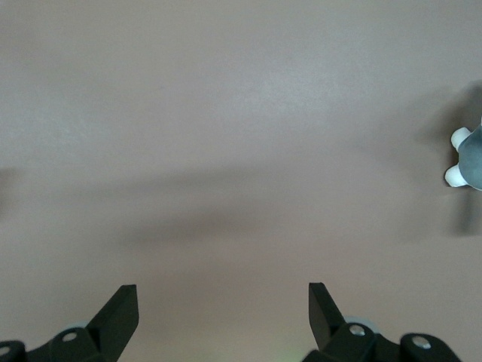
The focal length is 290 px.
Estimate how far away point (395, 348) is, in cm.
10.1
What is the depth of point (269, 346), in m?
0.643
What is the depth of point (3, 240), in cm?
61.2
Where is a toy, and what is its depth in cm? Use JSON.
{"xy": [465, 173], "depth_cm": 51.7}
